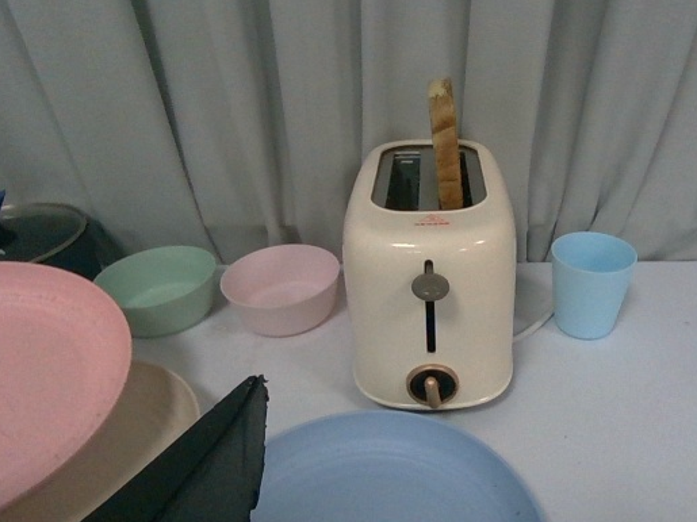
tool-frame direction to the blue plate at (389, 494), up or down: down
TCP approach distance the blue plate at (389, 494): 158 millimeters
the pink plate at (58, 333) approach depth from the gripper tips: 245 millimeters
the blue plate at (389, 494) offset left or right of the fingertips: left: 30 millimeters
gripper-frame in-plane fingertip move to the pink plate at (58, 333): left: 284 millimeters, down: 182 millimeters
